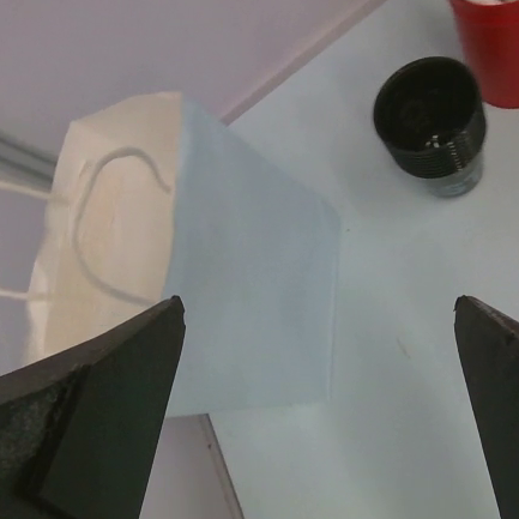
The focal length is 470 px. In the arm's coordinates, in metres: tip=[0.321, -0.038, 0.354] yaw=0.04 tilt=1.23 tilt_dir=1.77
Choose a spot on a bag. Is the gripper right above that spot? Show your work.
Bag: at (112, 247)
Where the gripper would land: (474, 369)
Error right in the picture ≈ -0.264 m
Error up in the picture ≈ 0.102 m
Picture right, in the arm's axes = (cos(yaw), sin(yaw)) = (cos(0.04), sin(0.04)) = (0.999, 0.040)
Picture up, in the arm's axes = (-sin(yaw), cos(yaw)) = (-0.040, 0.999)
Move = error right × picture right + error up × picture up = -0.264 × (0.999, 0.040) + 0.102 × (-0.040, 0.999) = (-0.268, 0.091) m
New position = tip + move = (0.321, -0.038) + (-0.268, 0.091) = (0.053, 0.053) m
Length of the move = √((-0.268)² + 0.091²) = 0.283 m
Lined up (within 0.02 m)? 0.283 ≥ 0.02, so no
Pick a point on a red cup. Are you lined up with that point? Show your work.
Red cup: at (517, 43)
Where the gripper would land: (474, 369)
Error right in the picture ≈ 0.080 m
Error up in the picture ≈ 0.261 m
Picture right, in the arm's axes = (cos(yaw), sin(yaw)) = (cos(0.04), sin(0.04)) = (0.999, 0.040)
Picture up, in the arm's axes = (-sin(yaw), cos(yaw)) = (-0.040, 0.999)
Move = error right × picture right + error up × picture up = 0.080 × (0.999, 0.040) + 0.261 × (-0.040, 0.999) = (0.069, 0.264) m
New position = tip + move = (0.321, -0.038) + (0.069, 0.264) = (0.390, 0.226) m
Length of the move = √(0.069² + 0.264²) = 0.273 m
Lined up (within 0.02 m)? 0.273 ≥ 0.02, so no
